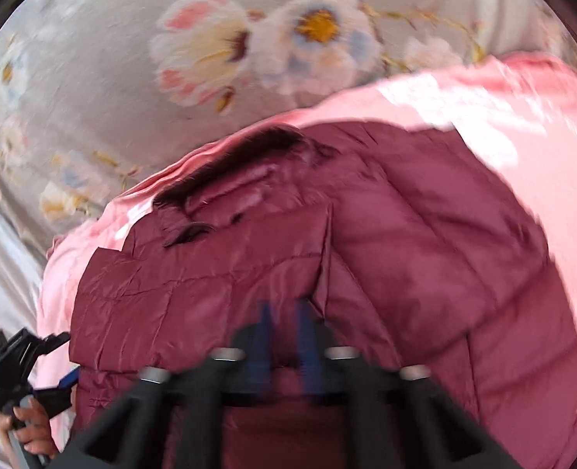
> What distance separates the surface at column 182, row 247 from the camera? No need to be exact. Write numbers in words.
twenty-two centimetres
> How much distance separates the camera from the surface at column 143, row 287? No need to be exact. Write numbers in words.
twenty-one centimetres
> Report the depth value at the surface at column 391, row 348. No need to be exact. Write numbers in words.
eleven centimetres
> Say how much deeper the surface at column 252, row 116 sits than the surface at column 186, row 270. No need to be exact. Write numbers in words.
nineteen centimetres
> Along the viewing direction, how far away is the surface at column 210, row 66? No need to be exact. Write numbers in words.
twenty-eight centimetres
